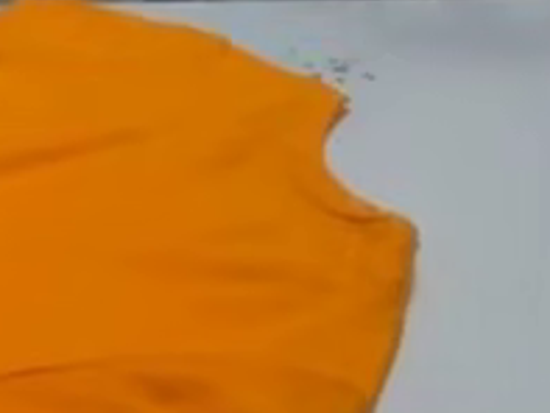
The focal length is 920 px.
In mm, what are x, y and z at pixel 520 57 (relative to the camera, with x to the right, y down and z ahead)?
(137, -83, 595)

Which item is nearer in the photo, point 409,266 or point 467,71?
point 409,266

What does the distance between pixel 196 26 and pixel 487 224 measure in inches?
11.70

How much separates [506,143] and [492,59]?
12.3 cm

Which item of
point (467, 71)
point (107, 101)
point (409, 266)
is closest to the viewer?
point (409, 266)

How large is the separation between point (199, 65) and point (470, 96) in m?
0.145

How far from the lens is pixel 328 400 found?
0.267 meters

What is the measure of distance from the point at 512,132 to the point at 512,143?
13 millimetres

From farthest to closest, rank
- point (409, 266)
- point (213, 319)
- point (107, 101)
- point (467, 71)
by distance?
point (467, 71) > point (107, 101) > point (409, 266) > point (213, 319)

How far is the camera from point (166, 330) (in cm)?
30.3

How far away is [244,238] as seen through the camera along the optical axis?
36.4 centimetres

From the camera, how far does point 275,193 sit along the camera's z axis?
0.402 metres

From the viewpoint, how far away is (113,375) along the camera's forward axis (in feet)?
0.854

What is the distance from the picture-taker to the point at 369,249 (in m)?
0.364

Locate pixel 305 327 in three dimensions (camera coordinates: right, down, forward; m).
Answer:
(0.009, 0.040, 0.312)

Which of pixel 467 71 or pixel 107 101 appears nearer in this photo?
pixel 107 101

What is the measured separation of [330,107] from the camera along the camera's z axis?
1.614 feet

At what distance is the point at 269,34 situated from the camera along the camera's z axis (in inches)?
24.29

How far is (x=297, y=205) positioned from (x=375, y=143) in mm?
91

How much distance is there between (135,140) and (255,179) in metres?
0.067

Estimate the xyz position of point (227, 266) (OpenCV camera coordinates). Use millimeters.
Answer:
(-18, 22, 343)

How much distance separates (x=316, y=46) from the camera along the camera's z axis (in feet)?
1.974
